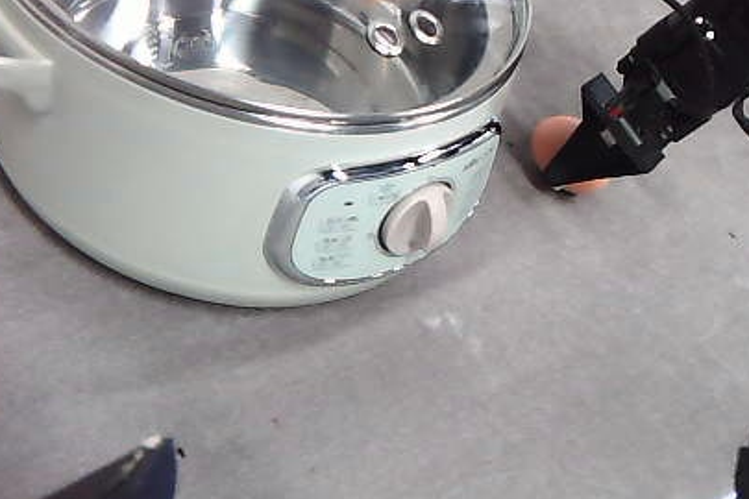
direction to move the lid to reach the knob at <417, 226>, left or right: right
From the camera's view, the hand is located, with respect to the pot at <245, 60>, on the right.
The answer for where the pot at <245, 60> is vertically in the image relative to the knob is up.
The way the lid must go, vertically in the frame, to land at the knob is down.
